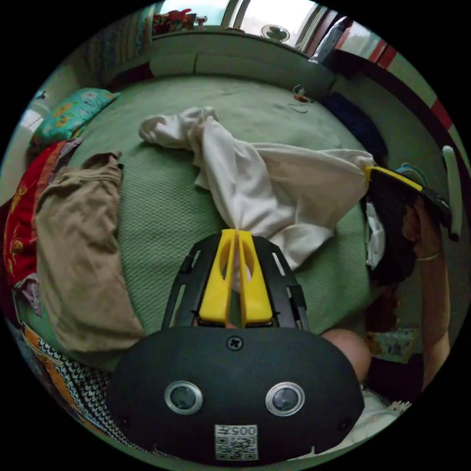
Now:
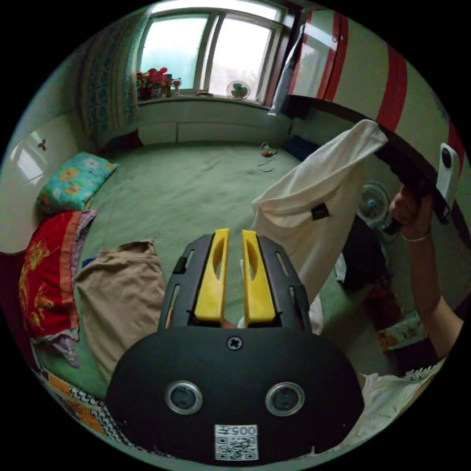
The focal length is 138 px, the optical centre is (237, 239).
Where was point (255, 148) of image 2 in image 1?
[288, 91]
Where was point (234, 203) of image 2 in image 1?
[250, 126]
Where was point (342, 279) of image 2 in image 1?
[373, 266]
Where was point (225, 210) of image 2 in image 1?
[236, 131]
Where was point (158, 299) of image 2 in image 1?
[102, 234]
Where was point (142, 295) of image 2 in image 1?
[83, 226]
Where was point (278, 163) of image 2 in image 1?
[314, 110]
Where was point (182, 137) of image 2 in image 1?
[200, 68]
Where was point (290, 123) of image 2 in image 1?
[332, 79]
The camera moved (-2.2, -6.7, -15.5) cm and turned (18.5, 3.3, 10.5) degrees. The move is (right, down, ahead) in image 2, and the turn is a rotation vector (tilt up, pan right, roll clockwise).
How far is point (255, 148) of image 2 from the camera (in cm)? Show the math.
Match in image 1: (288, 91)
Lens distortion: too large to triangulate
Estimated depth ≈ 121.7 cm
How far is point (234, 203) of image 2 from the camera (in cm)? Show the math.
Match in image 1: (250, 126)
Lens distortion: too large to triangulate
Estimated depth ≈ 60.7 cm
